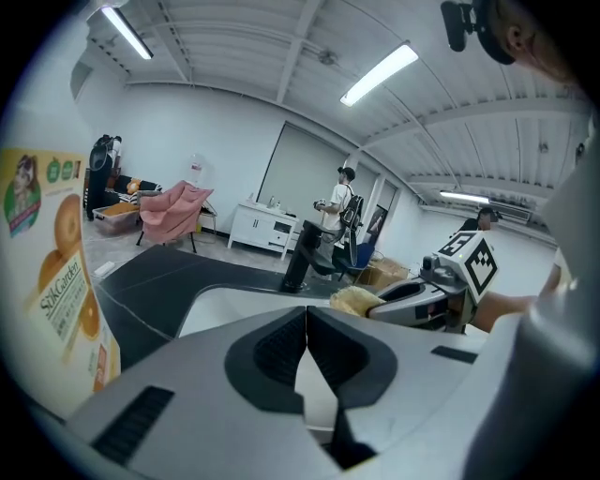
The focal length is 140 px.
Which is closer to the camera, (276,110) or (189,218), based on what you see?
(189,218)

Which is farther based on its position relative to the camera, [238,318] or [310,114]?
[310,114]

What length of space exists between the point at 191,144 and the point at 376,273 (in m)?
4.160

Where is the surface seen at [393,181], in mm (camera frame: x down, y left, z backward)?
(-1553, -2473, -3351)

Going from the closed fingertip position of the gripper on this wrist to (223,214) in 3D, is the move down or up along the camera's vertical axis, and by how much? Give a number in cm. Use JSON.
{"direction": "up", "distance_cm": 50.1}

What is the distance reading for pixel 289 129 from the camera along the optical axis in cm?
251.5

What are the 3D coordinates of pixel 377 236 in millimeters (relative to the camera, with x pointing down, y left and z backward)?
(-31, -2095, -3727)

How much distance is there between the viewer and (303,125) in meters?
2.476

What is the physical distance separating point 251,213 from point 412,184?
4.090 metres

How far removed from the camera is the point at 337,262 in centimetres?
235.4

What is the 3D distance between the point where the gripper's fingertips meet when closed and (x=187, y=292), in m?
0.262

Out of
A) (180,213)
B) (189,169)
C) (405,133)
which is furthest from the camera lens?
(189,169)

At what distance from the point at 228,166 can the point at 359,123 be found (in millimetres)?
2639

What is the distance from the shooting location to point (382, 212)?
11.747 feet

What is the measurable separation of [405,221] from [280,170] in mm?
3803

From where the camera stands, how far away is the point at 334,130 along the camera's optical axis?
2.487 meters

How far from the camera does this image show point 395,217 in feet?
11.750

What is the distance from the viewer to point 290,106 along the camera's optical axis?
2119 millimetres

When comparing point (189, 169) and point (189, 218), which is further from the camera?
point (189, 169)

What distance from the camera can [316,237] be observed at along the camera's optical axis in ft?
1.172

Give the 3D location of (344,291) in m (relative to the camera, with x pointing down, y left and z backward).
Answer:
(0.074, -0.057, -0.184)

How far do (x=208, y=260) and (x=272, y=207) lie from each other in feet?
7.956

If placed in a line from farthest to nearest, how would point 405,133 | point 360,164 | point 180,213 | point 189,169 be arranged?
point 360,164 → point 189,169 → point 405,133 → point 180,213

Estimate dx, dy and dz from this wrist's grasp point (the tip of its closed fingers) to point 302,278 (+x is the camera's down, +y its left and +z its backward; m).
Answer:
(0.061, 0.010, -0.272)

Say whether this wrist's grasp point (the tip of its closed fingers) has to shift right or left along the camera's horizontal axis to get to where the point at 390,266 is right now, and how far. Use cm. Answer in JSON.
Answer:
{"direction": "right", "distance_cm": 167.3}

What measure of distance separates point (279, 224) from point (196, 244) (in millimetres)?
1389

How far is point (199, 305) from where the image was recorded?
226 millimetres
